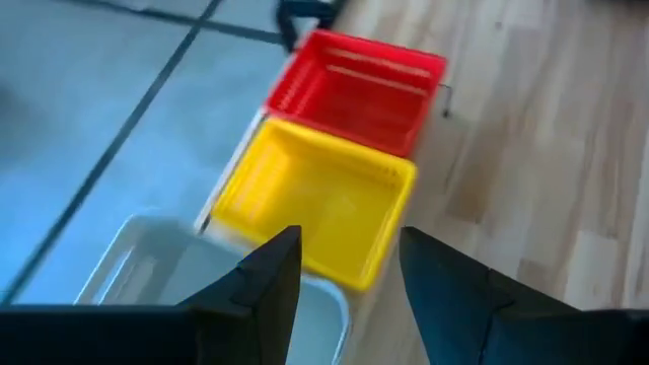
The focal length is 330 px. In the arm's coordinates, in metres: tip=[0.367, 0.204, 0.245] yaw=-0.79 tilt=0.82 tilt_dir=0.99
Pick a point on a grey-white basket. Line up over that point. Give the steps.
Grey-white basket: pixel (153, 265)
Spot straight below the gripper: (392, 309)
Gap right in the image ~ -0.204 m
Gap up in the image ~ 0.033 m
Image right, in the arm's axes = (cos(yaw), sin(yaw)) = (cos(-0.79), sin(-0.79)) = (0.704, -0.710)
Image up, in the arm's axes = (-sin(yaw), cos(yaw)) = (0.710, 0.704)
Move = gap right * image right + gap up * image up = -0.204 * (0.704, -0.710) + 0.033 * (0.710, 0.704) = (-0.120, 0.168) m
Goal = tip + move = (0.367, 0.204) + (-0.120, 0.168) = (0.247, 0.372) m
Distance to move = sqrt((-0.120)**2 + 0.168**2) = 0.206 m
Lined up before the move (within 0.02 m)? 0.206 >= 0.02, so no
